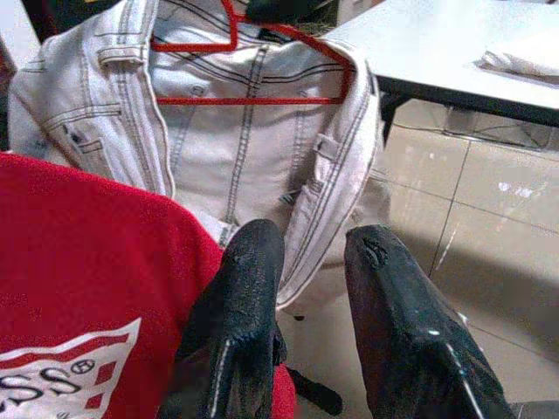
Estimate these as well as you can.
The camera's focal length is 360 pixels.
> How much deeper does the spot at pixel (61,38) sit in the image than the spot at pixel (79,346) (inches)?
It's 3.3in farther away.
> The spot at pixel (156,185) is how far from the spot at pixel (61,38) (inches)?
The distance is about 5.3in.
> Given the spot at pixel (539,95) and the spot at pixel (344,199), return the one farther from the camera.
The spot at pixel (539,95) is further.
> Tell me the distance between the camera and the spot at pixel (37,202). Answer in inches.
Estimated at 5.9in.
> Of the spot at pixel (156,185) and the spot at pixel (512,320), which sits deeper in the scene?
The spot at pixel (512,320) is the more distant one.
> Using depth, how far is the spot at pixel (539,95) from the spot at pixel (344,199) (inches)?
roughly 11.8in
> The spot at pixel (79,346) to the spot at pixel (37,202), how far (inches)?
About 3.6in.
